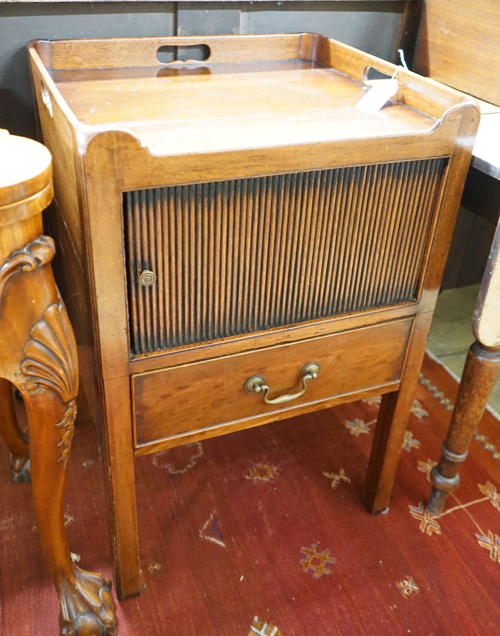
| estimated depth of the white paper price tag at (378, 95) | 1.28 meters |
| the drawer at (280, 373) to the mahogany commode at (245, 240) straight line | 0.23 meters |
| viewer distance to the mahogany commode at (245, 240) | 1.17 meters |
| camera-to-tray top at (231, 105) distance | 1.27 meters |
| the spot at (246, 338) camera depth | 1.24 meters |
